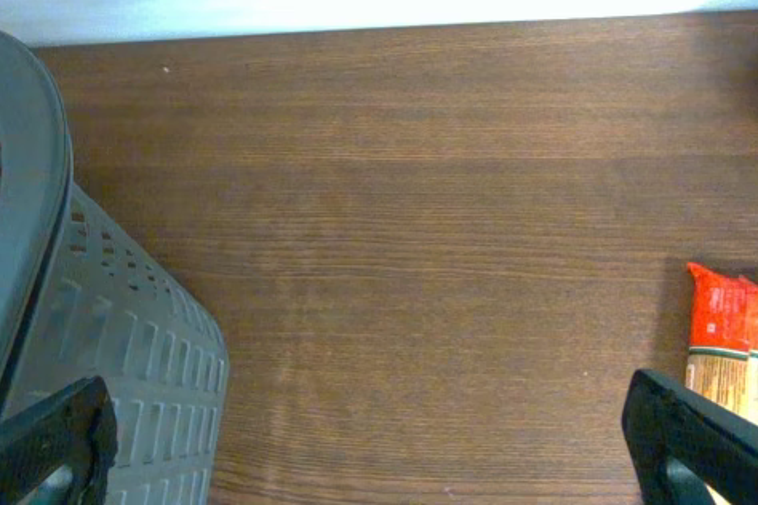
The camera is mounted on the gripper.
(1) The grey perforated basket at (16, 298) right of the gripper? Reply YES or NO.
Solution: NO
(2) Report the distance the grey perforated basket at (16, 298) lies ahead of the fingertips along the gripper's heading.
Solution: about 45 millimetres
